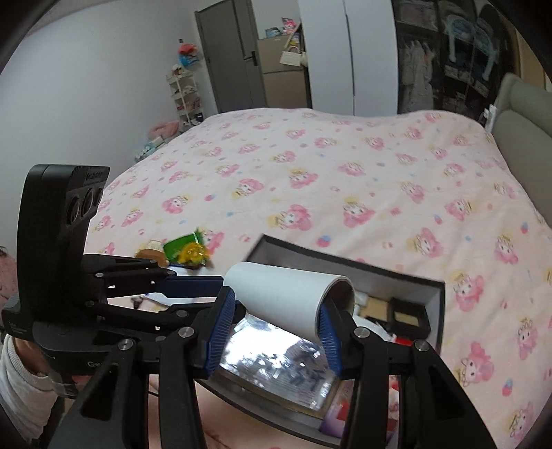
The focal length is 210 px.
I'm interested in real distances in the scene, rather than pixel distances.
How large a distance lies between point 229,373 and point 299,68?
6.838 ft

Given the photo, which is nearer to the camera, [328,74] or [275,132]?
[275,132]

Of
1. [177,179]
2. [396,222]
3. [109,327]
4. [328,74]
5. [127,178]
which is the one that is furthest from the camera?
[328,74]

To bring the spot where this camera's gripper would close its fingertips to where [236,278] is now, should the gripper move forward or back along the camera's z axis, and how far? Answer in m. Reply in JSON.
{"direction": "forward", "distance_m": 0.023}

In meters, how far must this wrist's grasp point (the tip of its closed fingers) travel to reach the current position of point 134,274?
0.109

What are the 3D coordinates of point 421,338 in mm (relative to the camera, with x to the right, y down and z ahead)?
(212, 146, 222)

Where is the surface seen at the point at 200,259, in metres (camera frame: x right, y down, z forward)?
(-0.149, 0.049, 0.416)

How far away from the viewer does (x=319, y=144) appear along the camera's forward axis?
0.708 m

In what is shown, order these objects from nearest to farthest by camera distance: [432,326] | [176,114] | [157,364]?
[157,364], [432,326], [176,114]

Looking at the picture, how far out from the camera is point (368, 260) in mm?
383

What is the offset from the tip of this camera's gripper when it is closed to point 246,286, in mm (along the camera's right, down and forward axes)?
(-20, -2, 12)

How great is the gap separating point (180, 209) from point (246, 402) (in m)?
0.525

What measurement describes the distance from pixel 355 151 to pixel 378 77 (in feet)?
4.004

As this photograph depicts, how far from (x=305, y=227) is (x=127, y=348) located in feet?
1.402

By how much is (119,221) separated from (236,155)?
19.50 inches

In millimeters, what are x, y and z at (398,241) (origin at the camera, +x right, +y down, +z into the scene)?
(266, 12, 397)

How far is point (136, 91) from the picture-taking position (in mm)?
1475

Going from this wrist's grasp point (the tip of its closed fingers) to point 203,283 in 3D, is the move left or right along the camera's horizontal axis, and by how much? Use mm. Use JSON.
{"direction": "left", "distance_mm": 57}

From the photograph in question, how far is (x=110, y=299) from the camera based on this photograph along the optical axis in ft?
1.287

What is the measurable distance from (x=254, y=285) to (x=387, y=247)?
35.8 centimetres

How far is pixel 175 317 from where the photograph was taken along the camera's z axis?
10.9cm

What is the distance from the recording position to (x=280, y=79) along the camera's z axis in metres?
1.603

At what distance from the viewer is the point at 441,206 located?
0.431 meters

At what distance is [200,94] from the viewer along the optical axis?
2181 millimetres

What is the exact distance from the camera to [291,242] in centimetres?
44.1

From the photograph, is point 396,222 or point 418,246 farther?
point 396,222
